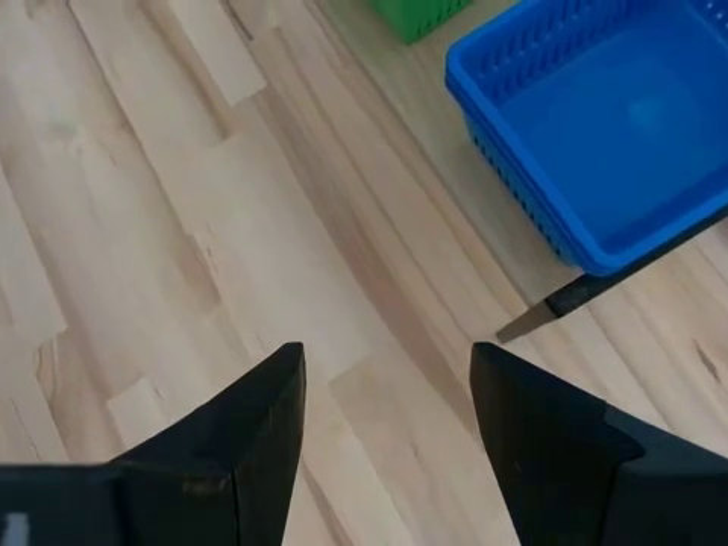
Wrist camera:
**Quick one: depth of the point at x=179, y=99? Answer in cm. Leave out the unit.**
47.8

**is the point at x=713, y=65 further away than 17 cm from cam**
yes

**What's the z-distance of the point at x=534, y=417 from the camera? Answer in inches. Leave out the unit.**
3.1

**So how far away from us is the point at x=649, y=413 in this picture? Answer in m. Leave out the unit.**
0.374

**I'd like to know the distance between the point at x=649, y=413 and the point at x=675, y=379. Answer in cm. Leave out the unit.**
3.2

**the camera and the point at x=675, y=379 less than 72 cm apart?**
yes

